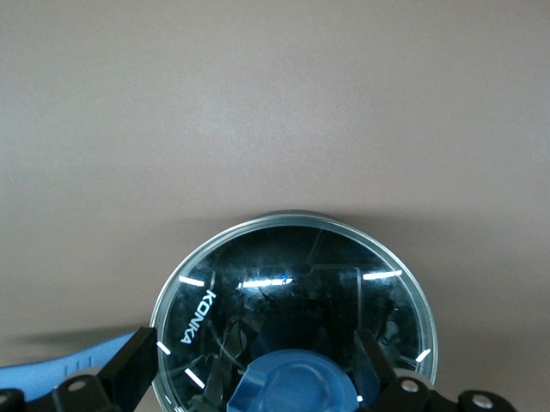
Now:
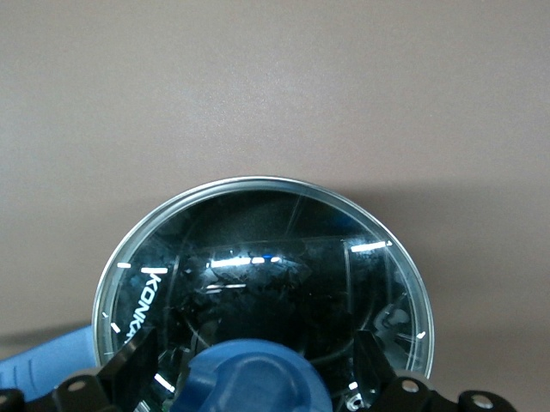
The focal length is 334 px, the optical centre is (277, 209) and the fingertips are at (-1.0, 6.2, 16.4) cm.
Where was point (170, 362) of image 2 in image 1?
[205, 365]
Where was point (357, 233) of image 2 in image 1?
[370, 260]
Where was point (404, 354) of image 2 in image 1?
[413, 364]
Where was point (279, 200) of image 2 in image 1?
[305, 230]
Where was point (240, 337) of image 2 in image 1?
[283, 347]
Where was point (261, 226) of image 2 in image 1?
[289, 251]
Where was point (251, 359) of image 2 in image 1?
[294, 366]
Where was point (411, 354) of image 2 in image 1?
[418, 362]
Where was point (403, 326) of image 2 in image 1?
[410, 339]
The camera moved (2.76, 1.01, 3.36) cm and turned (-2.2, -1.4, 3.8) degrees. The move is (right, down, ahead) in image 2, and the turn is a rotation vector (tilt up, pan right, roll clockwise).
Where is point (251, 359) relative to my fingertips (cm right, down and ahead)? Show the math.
Same point in image 1: (294, 366)
Lens distortion: small
Corrected for the turn = (294, 366) rotated by (2.2, 1.4, -3.8) degrees = (312, 349)
Disparity in x = 312 - 251 = 61 px
Pixels from centre = 312 - 277 = 35 px
Depth = (focal length * move right - pixels from centre * move ahead) / disparity = (334 * 2.76 - 35 * 3.36) / 61 = (921.84 - 117.6) / 61 = 804.24 / 61 = 13.2 cm
Right of the camera = (x - centre x) * depth / focal length = (251 - 277) * 13.2 / 334 = -1.0 cm
Down from the camera = (y - centre y) * depth / focal length = (359 - 209) * 13.2 / 334 = 5.9 cm
From the fingertips = (right, down, depth) - fingertips = (-1.0, 5.9, 13.2) - (-1.0, 6.2, 16.4) = (0.0, -0.3, -3.2) cm
Between the fingers? maybe
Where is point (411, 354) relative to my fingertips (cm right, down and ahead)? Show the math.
Same point in image 1: (418, 362)
Lens distortion: small
Corrected for the turn = (418, 362) rotated by (2.2, 1.4, -3.8) degrees = (435, 339)
Disparity in x = 435 - 411 = 24 px
Pixels from centre = 435 - 277 = 158 px
Depth = (focal length * move right - pixels from centre * move ahead) / disparity = (334 * 2.76 - 158 * 3.36) / 24 = (921.84 - 530.88) / 24 = 390.96 / 24 = 16.3 cm
Right of the camera = (x - centre x) * depth / focal length = (411 - 277) * 16.3 / 334 = 6.5 cm
Down from the camera = (y - centre y) * depth / focal length = (354 - 209) * 16.3 / 334 = 7.1 cm
From the fingertips = (right, down, depth) - fingertips = (6.5, 7.1, 16.3) - (-1.0, 6.2, 16.4) = (7.5, 0.9, -0.1) cm
Between the fingers? no
